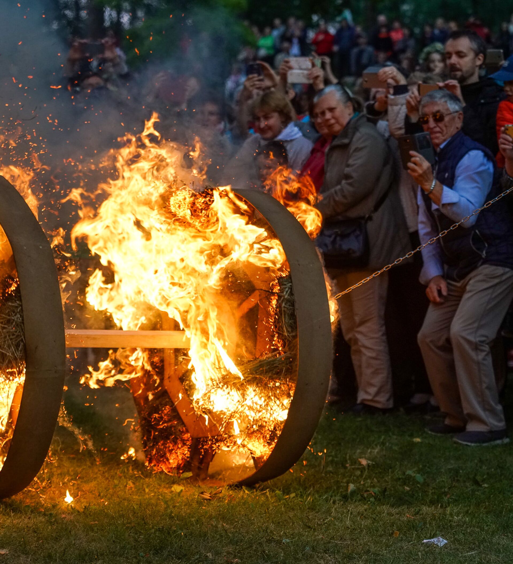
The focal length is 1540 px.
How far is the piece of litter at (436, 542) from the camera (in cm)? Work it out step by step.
Edge pixels: (424, 539), (446, 544)
Actual size ≈ 10.8 cm
Apparent size = sqrt((446 - 424)^2 + (544 - 539)^2) = 23 px
Depth = focal length * actual size / apparent size = 1540 * 10.8 / 23 = 723.1 cm
